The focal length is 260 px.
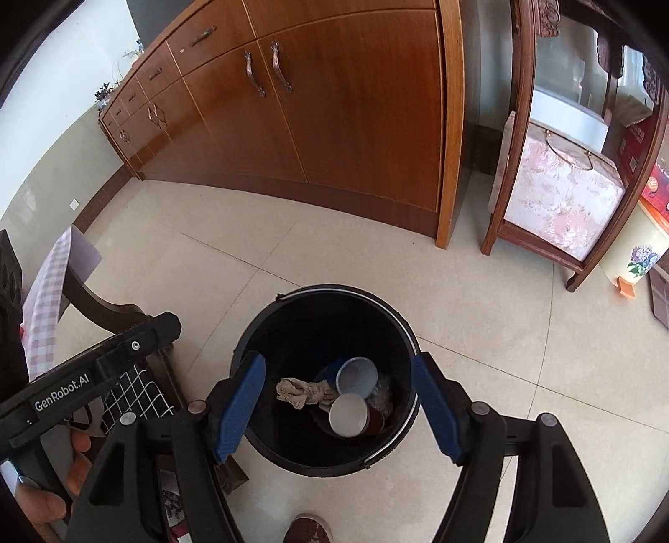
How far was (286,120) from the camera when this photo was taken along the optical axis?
1.751ft

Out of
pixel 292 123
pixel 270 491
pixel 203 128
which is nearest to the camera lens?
pixel 270 491

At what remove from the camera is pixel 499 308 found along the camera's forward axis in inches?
20.08

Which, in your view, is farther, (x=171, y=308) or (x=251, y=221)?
(x=251, y=221)

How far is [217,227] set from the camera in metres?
0.87

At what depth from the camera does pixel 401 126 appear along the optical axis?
0.41 metres

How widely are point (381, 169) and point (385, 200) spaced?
9.7 cm

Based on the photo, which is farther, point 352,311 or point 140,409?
point 140,409

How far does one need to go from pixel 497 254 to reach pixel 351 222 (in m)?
0.42

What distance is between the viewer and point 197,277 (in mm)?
760

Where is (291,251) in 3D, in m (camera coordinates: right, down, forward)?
(-0.131, -0.104, 0.723)

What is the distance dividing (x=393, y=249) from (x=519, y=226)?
1.096 ft

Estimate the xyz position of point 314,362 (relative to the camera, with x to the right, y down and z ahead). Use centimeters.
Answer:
(-4.3, 14.1, 46.7)

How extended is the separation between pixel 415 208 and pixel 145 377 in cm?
78.2

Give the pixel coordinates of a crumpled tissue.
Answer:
(301, 393)

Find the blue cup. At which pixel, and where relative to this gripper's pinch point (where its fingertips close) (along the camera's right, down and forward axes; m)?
(358, 376), offset (0.034, 0.116, 0.292)

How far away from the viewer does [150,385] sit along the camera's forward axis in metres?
0.45

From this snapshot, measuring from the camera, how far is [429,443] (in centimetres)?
40.5

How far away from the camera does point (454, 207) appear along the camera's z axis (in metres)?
0.52
